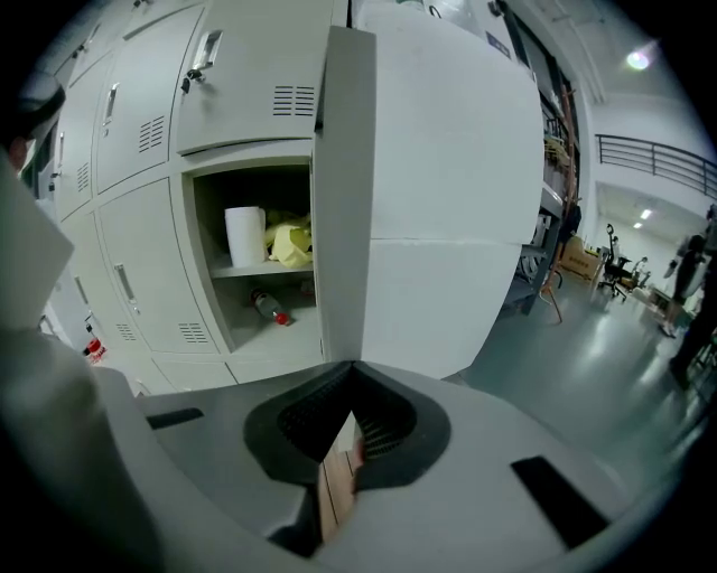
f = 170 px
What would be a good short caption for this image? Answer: A gripper faces an open locker in a workshop-like room.
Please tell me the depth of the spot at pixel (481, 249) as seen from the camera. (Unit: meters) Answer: 0.32
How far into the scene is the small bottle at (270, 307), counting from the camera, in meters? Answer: 0.51
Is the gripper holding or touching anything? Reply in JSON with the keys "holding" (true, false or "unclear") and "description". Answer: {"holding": "unclear", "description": "A light brown strip with a dark line along it shows between the black jaws, but it is not clear whether they are gripping it."}
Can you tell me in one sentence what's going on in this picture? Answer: A wide-angle view over a gripper shows a bank of pale metal lockers with one door open, revealing a few items on its shelves, with a large room and office chairs off to the right.
